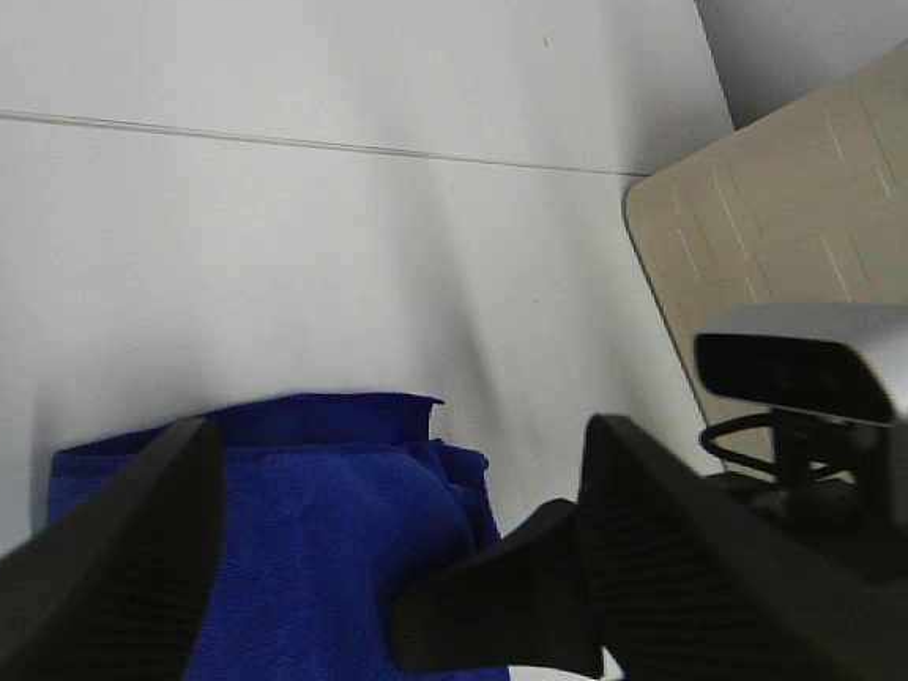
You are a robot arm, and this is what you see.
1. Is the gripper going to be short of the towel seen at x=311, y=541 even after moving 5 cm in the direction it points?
Yes.
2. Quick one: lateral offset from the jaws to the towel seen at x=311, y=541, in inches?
Left: 1.1 in.
